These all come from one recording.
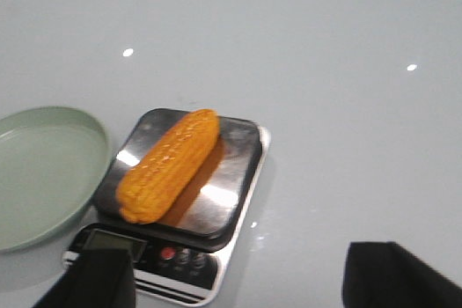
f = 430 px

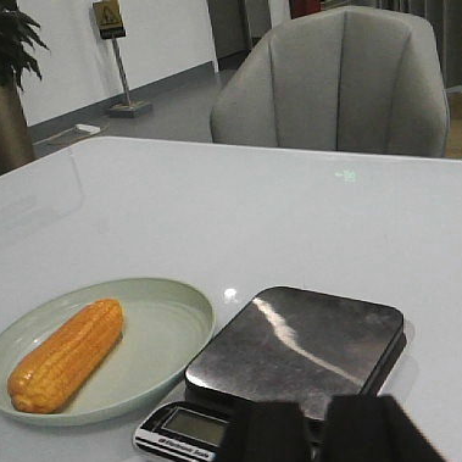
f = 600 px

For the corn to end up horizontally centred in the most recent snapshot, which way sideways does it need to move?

Right.

